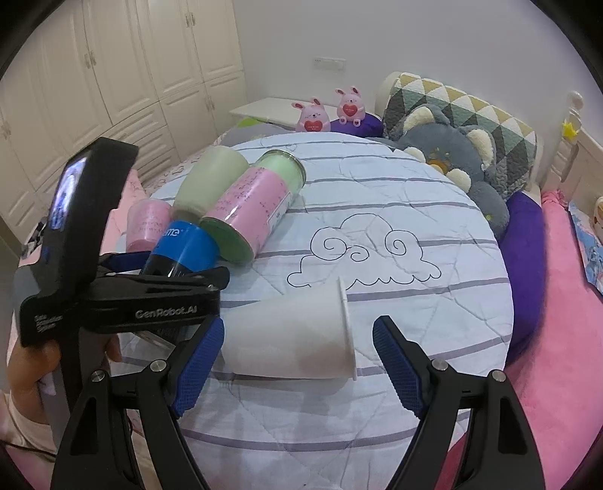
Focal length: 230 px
Is a white paper cup in the frame? True or false?
True
I'd like the distance from the camera to the cloud drawing.
23.5 centimeters
What's the depth to pixel 447,303?
18.8 centimeters
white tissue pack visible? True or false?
False
